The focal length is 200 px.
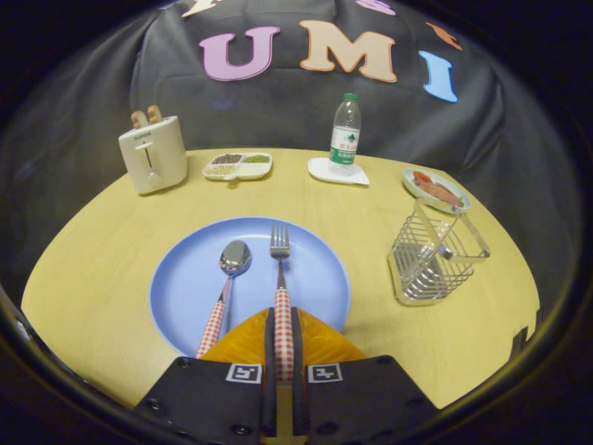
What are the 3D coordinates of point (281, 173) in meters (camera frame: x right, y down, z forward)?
(-0.033, -0.131, 0.464)

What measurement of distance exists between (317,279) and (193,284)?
141 millimetres

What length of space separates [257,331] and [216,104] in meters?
0.779

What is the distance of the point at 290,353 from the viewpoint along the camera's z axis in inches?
3.37

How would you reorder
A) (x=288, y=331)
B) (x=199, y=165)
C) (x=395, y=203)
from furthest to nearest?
1. (x=199, y=165)
2. (x=395, y=203)
3. (x=288, y=331)

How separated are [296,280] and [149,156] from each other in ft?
1.249

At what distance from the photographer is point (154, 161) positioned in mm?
319

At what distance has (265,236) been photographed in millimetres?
271

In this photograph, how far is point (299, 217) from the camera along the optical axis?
33.0 cm

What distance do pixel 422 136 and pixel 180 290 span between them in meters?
0.886

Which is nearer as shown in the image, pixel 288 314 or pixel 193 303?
pixel 288 314

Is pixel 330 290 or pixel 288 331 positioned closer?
pixel 288 331

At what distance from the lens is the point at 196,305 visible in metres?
0.178

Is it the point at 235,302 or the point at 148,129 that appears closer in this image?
the point at 235,302

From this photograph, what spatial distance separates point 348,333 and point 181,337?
16.6 centimetres

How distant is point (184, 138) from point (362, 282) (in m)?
0.816

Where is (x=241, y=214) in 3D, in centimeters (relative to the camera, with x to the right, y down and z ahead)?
(-9.0, -1.6, 32.7)

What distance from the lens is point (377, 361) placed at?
6.1 cm

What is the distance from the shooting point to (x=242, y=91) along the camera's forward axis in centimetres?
54.5

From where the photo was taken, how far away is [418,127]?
0.589 m

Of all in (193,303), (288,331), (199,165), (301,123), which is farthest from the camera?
(301,123)

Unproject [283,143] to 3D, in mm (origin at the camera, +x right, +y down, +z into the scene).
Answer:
(-43, -332, 690)

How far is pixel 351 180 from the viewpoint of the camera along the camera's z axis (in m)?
0.446
